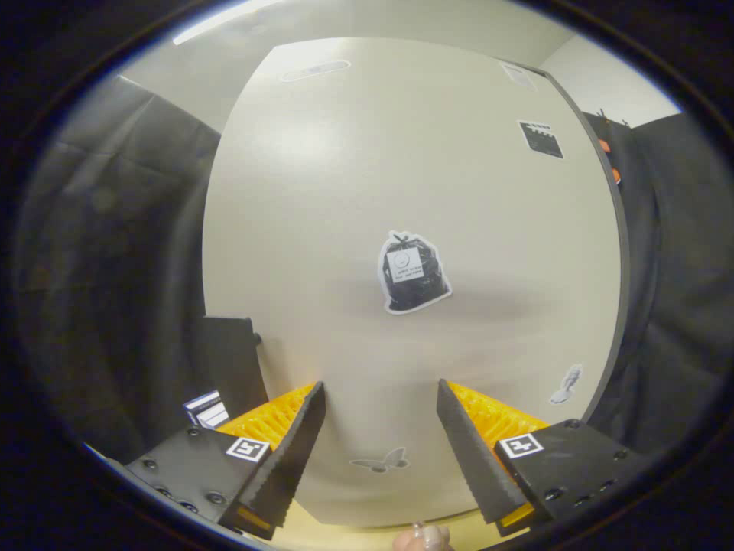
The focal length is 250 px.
Pixel [194, 314] appears at a camera distance of 65.7 centimeters.
For pixel [202, 416] versus pixel [189, 252], the deeper object is pixel [189, 252].
Looking through the camera, pixel [183, 269] is about 63.0 centimeters away.
The distance of pixel [194, 314] from pixel [202, 379] is about 24.6 centimeters.
The camera is separated from pixel [202, 379] by 62.2 centimeters.
The segment joining pixel [198, 348] and pixel [202, 416] has a length of 34.3 centimeters.
The range from the camera to pixel [198, 348] is 64.6 centimeters.
In camera coordinates, pixel [197, 415] has a depth of 36.4 centimeters.
